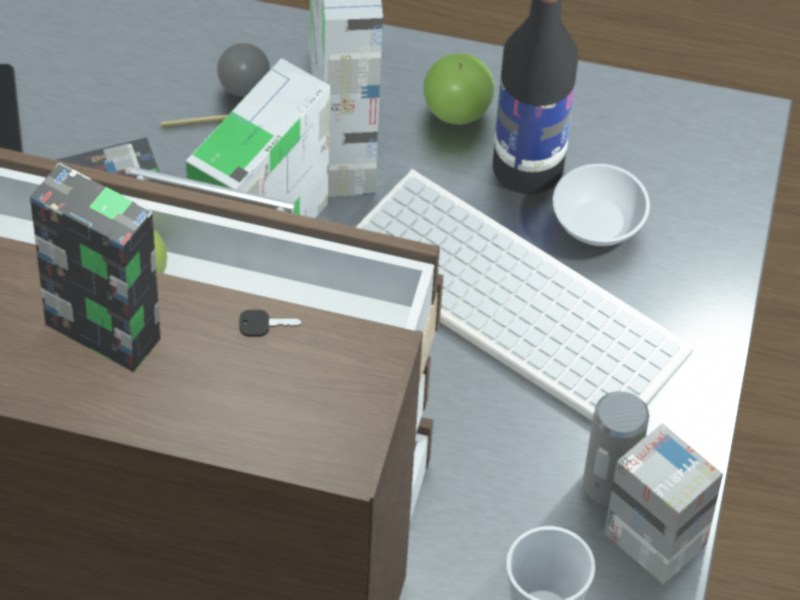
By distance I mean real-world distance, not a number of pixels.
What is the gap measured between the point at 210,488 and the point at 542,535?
0.437 m

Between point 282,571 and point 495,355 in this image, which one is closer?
point 282,571

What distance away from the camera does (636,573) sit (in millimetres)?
2829

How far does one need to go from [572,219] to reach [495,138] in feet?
0.381

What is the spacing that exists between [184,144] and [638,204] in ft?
1.582

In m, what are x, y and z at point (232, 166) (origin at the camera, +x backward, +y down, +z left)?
(-2.839, -0.129, 0.162)

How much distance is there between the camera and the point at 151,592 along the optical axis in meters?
2.600

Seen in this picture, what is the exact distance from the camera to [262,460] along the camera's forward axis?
7.852ft

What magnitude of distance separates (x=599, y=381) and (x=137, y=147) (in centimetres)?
54.2

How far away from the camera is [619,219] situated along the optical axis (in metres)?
3.060

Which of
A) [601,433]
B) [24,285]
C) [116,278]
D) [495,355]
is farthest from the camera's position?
[495,355]

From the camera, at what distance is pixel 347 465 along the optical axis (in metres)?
2.393

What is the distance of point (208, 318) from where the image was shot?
2.470 metres

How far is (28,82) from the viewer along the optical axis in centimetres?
314.2

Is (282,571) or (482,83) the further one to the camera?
(482,83)

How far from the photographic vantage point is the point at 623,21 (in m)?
4.108

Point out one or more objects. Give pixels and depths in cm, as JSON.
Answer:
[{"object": "bowl", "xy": [601, 204], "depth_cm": 307.0}, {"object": "can", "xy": [612, 440], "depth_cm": 276.8}]

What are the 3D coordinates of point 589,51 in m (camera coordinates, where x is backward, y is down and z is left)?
(-4.076, -0.345, -0.263)
